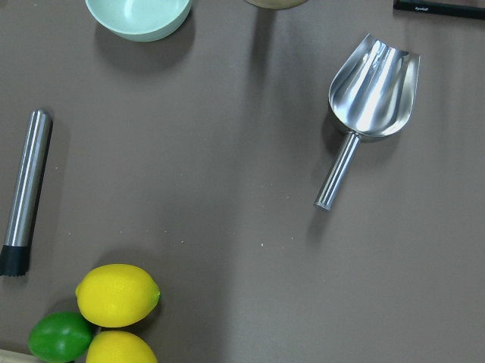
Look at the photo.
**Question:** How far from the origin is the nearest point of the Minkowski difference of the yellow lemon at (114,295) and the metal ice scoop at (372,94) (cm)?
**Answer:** 19.6 centimeters

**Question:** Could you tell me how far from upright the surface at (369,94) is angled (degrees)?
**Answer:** 79 degrees

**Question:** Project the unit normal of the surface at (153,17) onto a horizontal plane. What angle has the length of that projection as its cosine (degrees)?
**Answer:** 89 degrees

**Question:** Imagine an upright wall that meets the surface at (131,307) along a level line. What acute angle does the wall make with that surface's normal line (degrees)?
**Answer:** 31 degrees

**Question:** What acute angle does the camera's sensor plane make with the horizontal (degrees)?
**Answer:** 8 degrees

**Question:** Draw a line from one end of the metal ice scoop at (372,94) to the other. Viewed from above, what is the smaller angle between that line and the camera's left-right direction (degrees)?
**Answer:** 67 degrees

